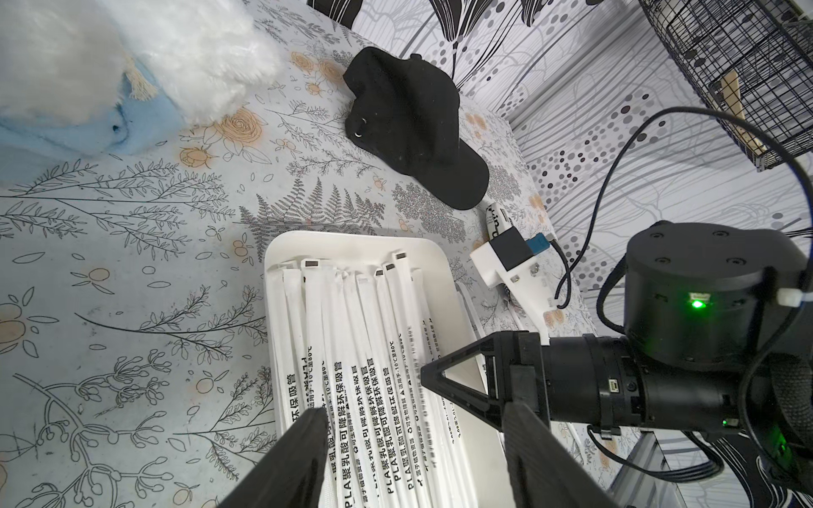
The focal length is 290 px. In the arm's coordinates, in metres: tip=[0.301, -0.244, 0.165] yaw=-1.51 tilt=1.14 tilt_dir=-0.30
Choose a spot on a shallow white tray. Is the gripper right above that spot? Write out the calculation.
Shallow white tray: at (357, 252)
Spot straight below the gripper: (277, 431)
Gap right in the image ≈ 0.035 m
Gap up in the image ≈ 0.138 m
Image right, in the arm's axes = (cos(yaw), sin(yaw)) = (cos(-1.51), sin(-1.51)) = (0.061, -0.998)
Image up, in the arm's axes = (-sin(yaw), cos(yaw)) = (0.998, 0.061)
Move = gap right × image right + gap up × image up = 0.035 × (0.061, -0.998) + 0.138 × (0.998, 0.061) = (0.140, -0.027) m
Target = tip + move = (0.301, -0.244) + (0.140, -0.027) = (0.441, -0.271) m
Distance to move = √(0.140² + (-0.027)²) = 0.143 m
Lined up (within 0.02 m)? 0.143 ≥ 0.02, so no
